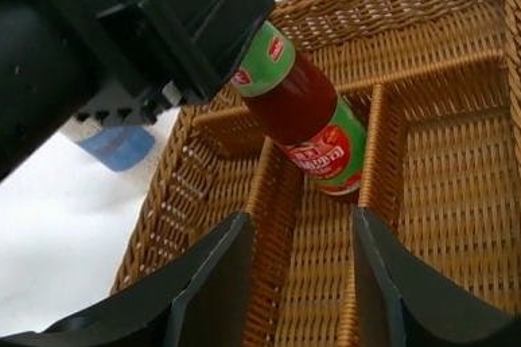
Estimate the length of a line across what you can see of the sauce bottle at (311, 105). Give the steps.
Real size ≈ 4.9 cm
Endpoints: (275, 142), (332, 86)
Apparent size = √((332 − 275)² + (142 − 86)²) = 80 px
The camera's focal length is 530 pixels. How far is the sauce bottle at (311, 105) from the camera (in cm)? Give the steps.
Depth = focal length × real size ÷ apparent size = 530 × 4.9 ÷ 80 = 32.5 cm
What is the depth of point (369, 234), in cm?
11.8
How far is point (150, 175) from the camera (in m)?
0.507
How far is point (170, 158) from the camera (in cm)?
43.6
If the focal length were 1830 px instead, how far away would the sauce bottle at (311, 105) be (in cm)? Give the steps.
Depth = focal length × real size ÷ apparent size = 1830 × 4.9 ÷ 80 = 112.1 cm
